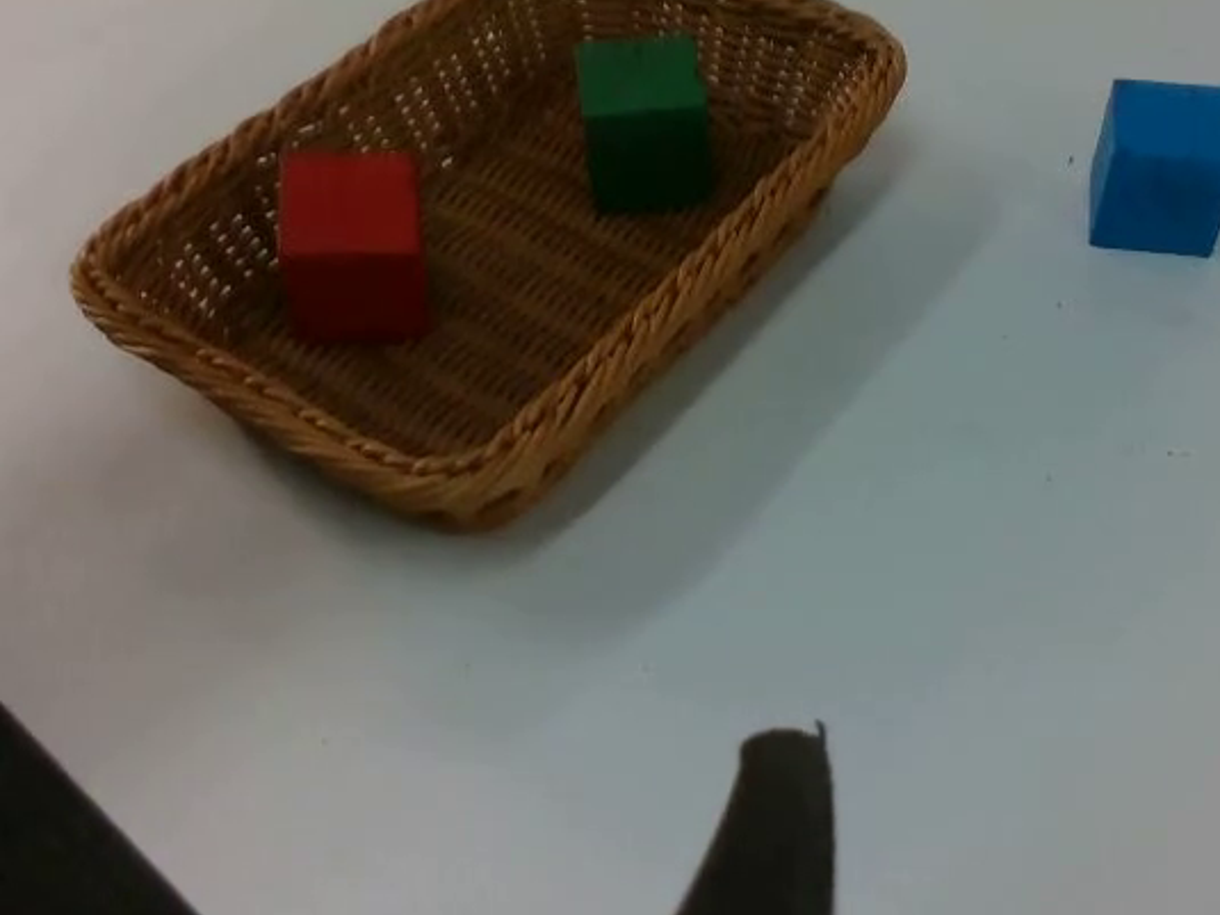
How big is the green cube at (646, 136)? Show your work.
Physical size ~ 6.8 cm
Opposite edges: (637, 40), (654, 210)
Size in pixels = sqrt((654 - 637)**2 + (210 - 40)**2) = 171 px
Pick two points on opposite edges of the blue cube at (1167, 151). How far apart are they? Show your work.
Physical size ~ 6.7 cm
Opposite edges: (1159, 252), (1173, 84)
Size in pixels = sqrt((1173 - 1159)**2 + (252 - 84)**2) = 169 px
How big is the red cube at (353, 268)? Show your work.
Physical size ~ 6.9 cm
Opposite edges: (353, 154), (353, 341)
Size in pixels = 341 - 154 = 187 px
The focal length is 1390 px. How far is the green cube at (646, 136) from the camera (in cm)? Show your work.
Distance from the camera = focal length * physical size / size in pixels = 1390 * 6.8 / 171 = 55.3 cm
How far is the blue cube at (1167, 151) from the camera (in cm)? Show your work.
Distance from the camera = focal length * physical size / size in pixels = 1390 * 6.7 / 169 = 55.1 cm
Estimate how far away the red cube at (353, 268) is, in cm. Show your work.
Distance from the camera = focal length * physical size / size in pixels = 1390 * 6.9 / 187 = 51.3 cm
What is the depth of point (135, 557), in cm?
47.8
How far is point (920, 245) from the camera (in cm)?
58.1
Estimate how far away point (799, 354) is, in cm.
54.0
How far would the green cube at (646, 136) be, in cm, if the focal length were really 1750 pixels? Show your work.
Distance from the camera = focal length * physical size / size in pixels = 1750 * 6.8 / 171 = 69.6 cm
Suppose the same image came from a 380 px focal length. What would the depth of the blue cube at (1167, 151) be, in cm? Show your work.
Distance from the camera = focal length * physical size / size in pixels = 380 * 6.7 / 169 = 15.1 cm
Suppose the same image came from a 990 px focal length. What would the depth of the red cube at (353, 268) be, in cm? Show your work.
Distance from the camera = focal length * physical size / size in pixels = 990 * 6.9 / 187 = 36.5 cm
